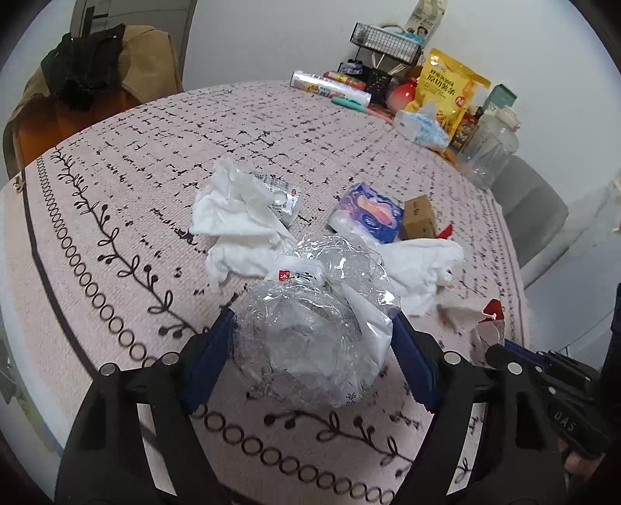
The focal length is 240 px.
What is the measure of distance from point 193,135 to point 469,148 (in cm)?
57.2

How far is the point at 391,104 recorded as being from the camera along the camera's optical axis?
0.637m

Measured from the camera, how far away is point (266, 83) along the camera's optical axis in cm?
47.0

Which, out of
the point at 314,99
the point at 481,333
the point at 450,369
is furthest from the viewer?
the point at 314,99

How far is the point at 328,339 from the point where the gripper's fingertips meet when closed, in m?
0.034

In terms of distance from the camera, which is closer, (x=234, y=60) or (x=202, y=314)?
(x=202, y=314)

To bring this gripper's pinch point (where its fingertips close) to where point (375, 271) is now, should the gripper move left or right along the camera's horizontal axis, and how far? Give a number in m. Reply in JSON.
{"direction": "right", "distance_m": 0.034}

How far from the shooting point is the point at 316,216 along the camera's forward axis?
20.2cm

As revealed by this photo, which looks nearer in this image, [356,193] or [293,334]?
[293,334]

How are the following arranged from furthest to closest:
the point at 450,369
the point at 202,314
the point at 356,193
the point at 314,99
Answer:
the point at 314,99 → the point at 356,193 → the point at 202,314 → the point at 450,369

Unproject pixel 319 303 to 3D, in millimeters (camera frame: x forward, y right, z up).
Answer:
(104, 4, -24)

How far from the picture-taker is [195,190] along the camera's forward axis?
0.588 ft

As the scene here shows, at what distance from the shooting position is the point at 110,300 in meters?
0.102

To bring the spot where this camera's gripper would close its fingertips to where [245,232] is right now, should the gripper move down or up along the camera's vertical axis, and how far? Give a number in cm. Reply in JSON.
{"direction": "up", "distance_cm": 4.4}

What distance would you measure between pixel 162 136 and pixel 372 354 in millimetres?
296

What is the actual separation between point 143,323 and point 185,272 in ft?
0.140

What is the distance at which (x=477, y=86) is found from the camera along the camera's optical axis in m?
0.451

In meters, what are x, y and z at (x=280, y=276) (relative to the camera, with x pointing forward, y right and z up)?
(0.115, -0.014, -0.013)

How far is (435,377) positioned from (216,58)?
1.682 meters

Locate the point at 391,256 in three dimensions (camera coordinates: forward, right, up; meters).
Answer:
(0.157, 0.056, -0.005)

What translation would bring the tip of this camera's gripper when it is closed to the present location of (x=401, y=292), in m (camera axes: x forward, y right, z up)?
(0.019, 0.062, 0.006)

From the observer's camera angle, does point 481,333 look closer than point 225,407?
No

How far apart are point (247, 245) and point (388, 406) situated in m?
0.131

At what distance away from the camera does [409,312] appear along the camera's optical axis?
0.494ft

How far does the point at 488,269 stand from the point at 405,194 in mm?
152

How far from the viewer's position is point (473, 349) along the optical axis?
15.9cm

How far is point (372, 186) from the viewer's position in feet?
0.878
